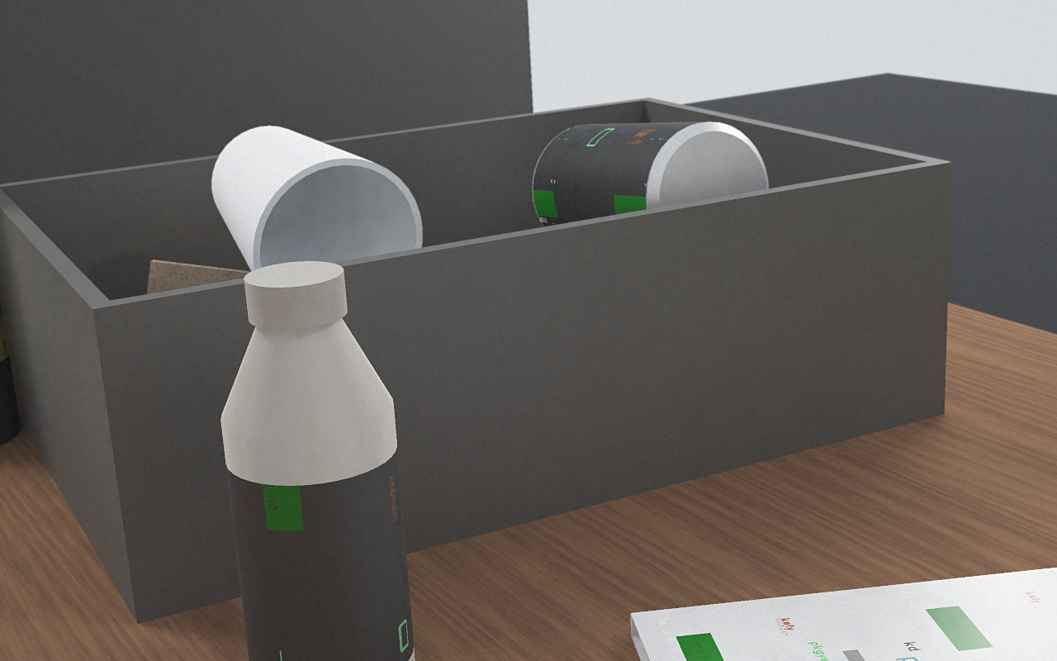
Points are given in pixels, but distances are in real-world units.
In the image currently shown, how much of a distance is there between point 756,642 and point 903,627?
5.0cm

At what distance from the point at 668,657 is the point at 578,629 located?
1.95 inches

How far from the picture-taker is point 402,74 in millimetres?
1215

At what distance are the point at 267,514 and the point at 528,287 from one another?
17.6 cm

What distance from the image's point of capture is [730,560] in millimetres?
586

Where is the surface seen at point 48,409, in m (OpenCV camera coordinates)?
(-0.211, 0.035, 0.675)

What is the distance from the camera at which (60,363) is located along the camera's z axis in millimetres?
616

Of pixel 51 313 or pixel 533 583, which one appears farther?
pixel 51 313

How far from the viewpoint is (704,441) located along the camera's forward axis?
66.1cm

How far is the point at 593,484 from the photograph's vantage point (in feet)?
2.098

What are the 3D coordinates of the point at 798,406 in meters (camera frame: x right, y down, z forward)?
(0.119, 0.033, 0.680)

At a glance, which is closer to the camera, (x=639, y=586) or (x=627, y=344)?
(x=639, y=586)

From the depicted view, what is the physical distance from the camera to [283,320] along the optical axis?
0.454 meters

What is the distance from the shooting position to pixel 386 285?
575 mm

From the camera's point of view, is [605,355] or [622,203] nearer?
[605,355]

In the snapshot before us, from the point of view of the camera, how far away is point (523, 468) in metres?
0.622

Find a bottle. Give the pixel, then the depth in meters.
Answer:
(315, 480), 0.457 meters

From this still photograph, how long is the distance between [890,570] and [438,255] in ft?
0.674
